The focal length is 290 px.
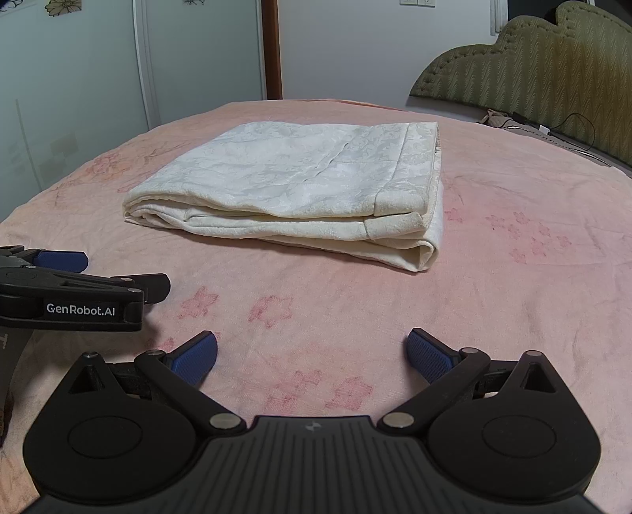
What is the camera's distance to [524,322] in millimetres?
155

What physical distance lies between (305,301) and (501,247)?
0.172 metres

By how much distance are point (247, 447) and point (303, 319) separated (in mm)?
116

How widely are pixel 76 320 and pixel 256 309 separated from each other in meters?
0.104

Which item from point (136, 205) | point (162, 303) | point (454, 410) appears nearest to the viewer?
point (454, 410)

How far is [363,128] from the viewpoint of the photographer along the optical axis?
1.169ft

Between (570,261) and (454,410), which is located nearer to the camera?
(454,410)

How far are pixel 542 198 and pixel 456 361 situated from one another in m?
0.350

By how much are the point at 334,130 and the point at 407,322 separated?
11.58 inches

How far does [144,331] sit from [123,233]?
0.145 metres

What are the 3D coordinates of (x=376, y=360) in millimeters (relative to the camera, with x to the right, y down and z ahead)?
(30, 46, 144)

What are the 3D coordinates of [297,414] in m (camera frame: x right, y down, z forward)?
(-0.009, 0.065, 0.122)

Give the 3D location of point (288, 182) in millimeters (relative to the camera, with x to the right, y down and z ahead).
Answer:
(-26, -77, 252)

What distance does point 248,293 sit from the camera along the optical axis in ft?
0.599

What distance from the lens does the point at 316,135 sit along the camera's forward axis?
0.349 m

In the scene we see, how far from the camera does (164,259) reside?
21.2cm

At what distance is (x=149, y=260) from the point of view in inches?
8.37

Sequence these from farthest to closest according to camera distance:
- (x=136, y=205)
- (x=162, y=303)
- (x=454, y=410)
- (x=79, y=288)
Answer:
(x=136, y=205) > (x=162, y=303) > (x=79, y=288) > (x=454, y=410)

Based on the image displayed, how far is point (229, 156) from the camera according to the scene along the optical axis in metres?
0.313

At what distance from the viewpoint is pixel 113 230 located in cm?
25.2

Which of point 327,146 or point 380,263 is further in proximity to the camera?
point 327,146

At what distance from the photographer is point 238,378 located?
0.136 m

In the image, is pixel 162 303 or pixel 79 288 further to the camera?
pixel 162 303
